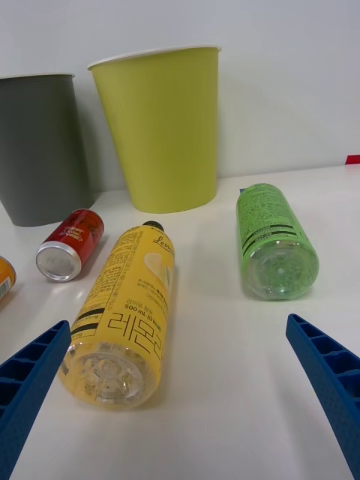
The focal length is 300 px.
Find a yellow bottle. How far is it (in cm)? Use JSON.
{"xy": [125, 308], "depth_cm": 18.6}
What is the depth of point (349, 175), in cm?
55.0
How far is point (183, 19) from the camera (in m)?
0.497
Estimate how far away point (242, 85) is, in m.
0.545
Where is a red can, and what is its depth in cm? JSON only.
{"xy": [69, 244], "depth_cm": 32.8}
